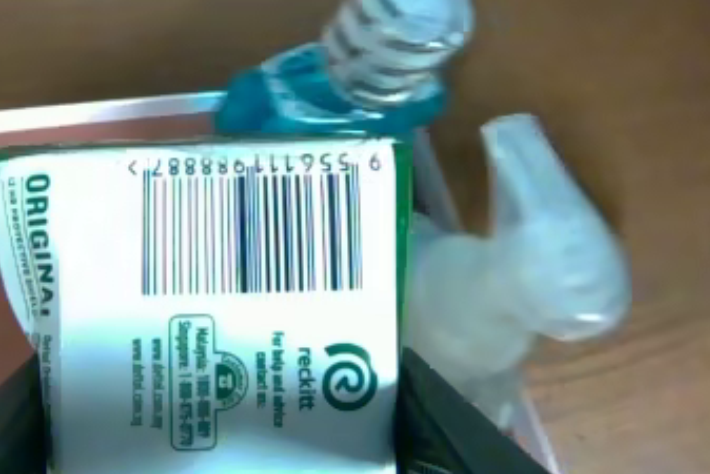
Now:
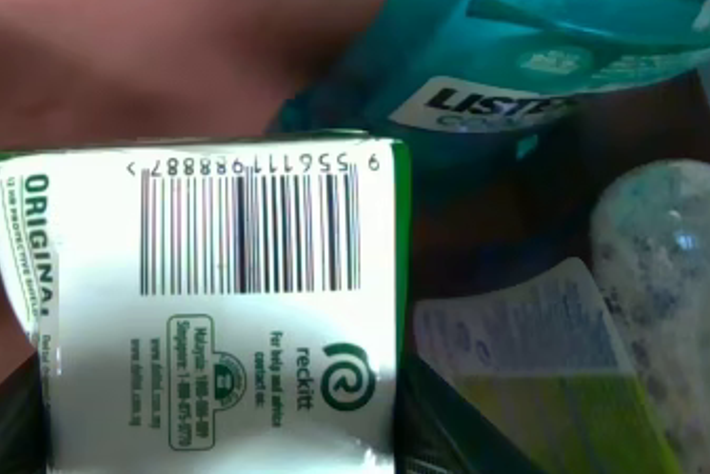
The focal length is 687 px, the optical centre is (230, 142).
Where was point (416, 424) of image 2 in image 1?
on the gripper
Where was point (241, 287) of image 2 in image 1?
moved
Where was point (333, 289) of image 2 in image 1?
moved
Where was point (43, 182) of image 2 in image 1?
moved
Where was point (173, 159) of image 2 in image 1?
moved
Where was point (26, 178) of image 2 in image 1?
moved
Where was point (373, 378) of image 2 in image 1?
moved
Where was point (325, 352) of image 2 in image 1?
moved
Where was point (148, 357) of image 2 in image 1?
moved
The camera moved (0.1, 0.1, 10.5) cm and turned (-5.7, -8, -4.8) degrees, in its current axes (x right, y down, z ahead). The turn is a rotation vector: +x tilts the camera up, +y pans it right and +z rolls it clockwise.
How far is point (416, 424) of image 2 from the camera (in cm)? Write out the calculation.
Match in image 1: it moves with the camera, so can't triangulate
Depth ≈ 7.6 cm
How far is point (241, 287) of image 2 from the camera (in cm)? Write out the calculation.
Match in image 1: it moved, so can't triangulate
Depth ≈ 8.0 cm
